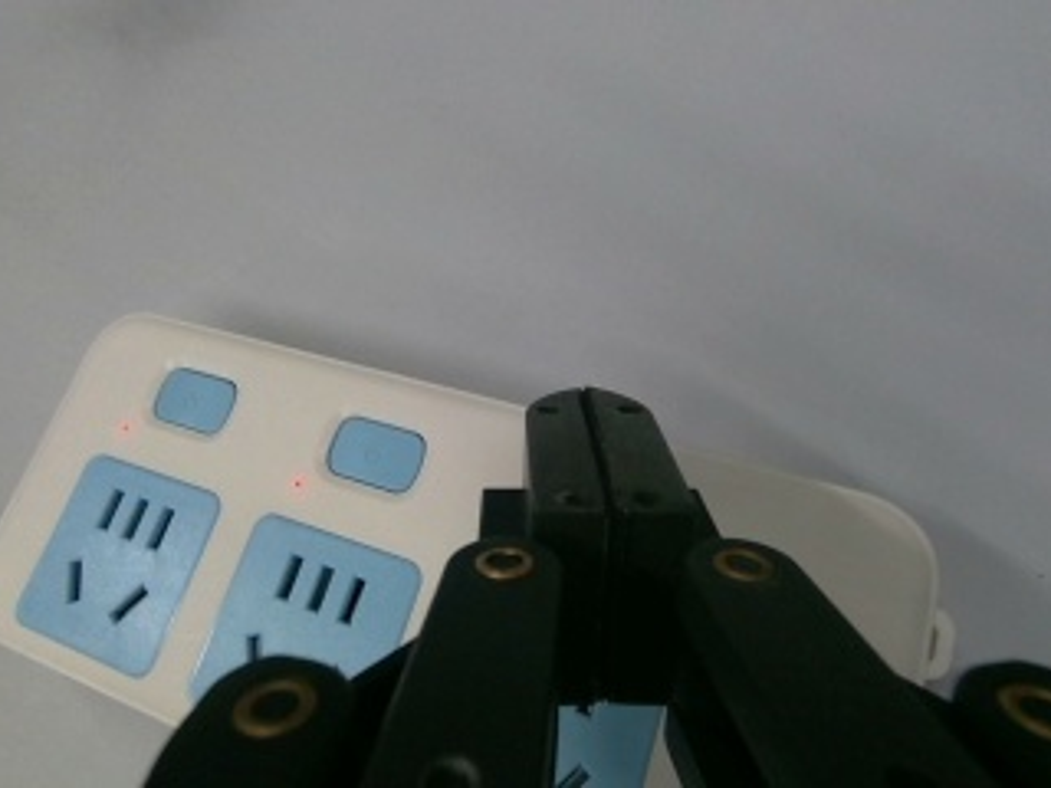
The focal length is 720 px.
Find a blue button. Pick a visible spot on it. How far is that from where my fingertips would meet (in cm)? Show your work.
Where the fingertips would meet: at (564, 435), depth ≈ 11.2 cm
Blue button: at (376, 451), depth ≈ 12.7 cm
Forward = object depth - fingertip depth = 12.7 - 11.2 = 1.5 cm
Right of the fingertips ≈ -3.2 cm
Down from the fingertips ≈ 0.4 cm
Straight-line distance = sqrt(forward^2 + right^2 + down^2) = sqrt(1.5^2 + (-3.2)^2 + 0.4^2) = 3.6 cm
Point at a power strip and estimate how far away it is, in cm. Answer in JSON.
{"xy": [234, 523], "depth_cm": 12.8}
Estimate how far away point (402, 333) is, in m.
0.167
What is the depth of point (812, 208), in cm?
15.4
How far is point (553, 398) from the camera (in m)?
0.115
